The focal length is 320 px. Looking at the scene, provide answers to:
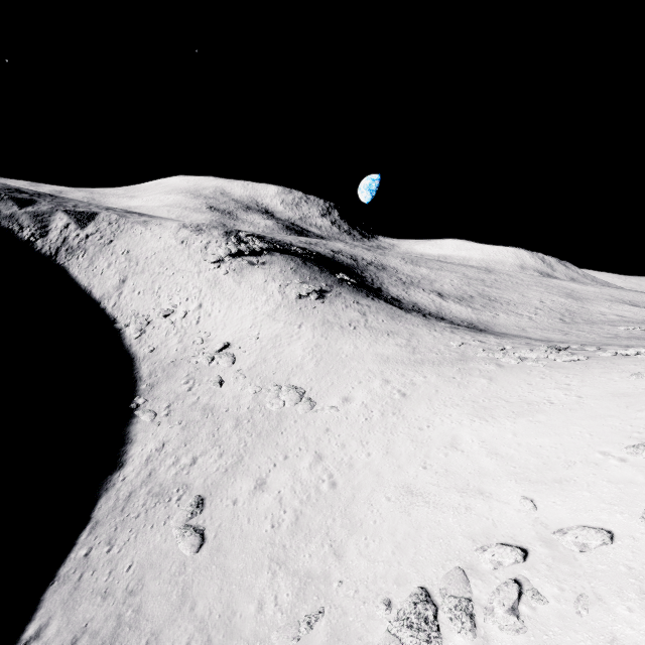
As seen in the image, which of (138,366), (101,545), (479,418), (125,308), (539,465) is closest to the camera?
(539,465)

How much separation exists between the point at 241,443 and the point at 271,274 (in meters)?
26.8

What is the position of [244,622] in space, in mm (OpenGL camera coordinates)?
(-2446, -9391, -10102)

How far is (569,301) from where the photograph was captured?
61.1 meters

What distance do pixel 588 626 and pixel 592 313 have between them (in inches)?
2350

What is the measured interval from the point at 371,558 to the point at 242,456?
10.0 meters

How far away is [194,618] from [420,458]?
10507 mm

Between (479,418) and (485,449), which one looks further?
(479,418)

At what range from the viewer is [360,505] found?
13664 millimetres

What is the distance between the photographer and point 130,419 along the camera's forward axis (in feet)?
76.0

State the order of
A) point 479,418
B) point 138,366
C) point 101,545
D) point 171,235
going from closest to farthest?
point 101,545 < point 479,418 < point 138,366 < point 171,235

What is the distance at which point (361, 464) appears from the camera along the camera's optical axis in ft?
53.4

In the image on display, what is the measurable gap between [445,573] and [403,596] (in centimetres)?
144

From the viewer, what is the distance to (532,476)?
12.1 m

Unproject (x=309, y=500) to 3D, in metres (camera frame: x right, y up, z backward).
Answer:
(-0.58, -8.15, -14.78)

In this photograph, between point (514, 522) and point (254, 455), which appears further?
point (254, 455)

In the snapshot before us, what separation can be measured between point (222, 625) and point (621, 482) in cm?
1352

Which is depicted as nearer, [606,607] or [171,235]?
[606,607]

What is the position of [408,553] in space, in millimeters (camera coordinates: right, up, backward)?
(2895, -7771, -10836)

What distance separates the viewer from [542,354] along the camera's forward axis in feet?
71.4

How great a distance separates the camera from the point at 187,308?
119 feet

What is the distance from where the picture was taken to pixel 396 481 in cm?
1431

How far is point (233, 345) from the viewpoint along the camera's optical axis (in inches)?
1260
